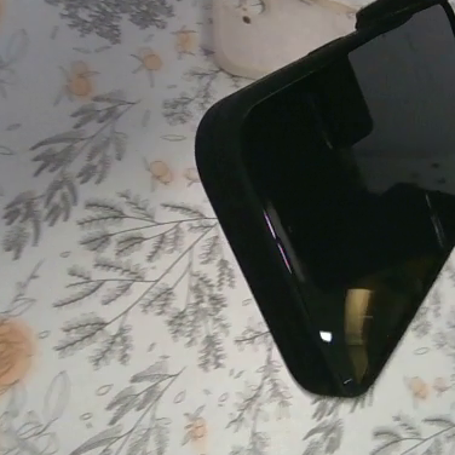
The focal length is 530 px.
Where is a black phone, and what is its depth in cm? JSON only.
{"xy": [345, 150], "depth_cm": 14.2}
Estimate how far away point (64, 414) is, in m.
0.226
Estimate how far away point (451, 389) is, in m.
0.330
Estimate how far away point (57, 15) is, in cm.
28.6
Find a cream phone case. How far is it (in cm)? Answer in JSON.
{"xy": [277, 21], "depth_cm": 36.1}
